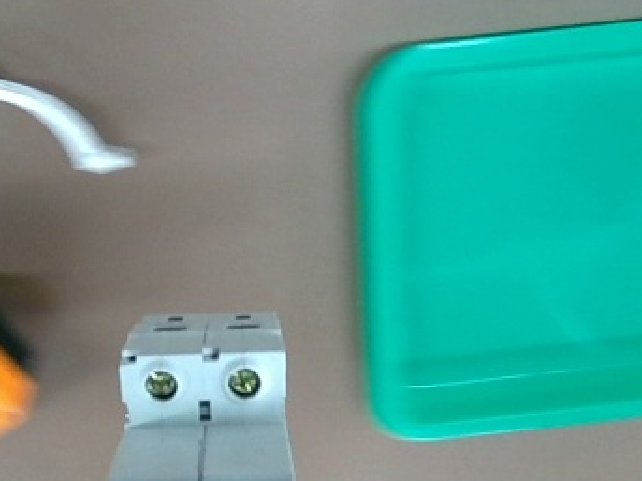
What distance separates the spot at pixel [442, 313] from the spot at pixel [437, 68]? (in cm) 16.1 centimeters
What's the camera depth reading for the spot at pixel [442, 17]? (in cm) 40.5 centimeters
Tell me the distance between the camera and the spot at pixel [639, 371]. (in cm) 51.7 centimeters
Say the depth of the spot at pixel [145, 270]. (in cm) 44.2 centimeters
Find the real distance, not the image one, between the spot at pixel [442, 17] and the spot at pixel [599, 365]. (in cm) 26.9 centimeters
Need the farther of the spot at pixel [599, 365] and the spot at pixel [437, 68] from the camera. The spot at pixel [599, 365]
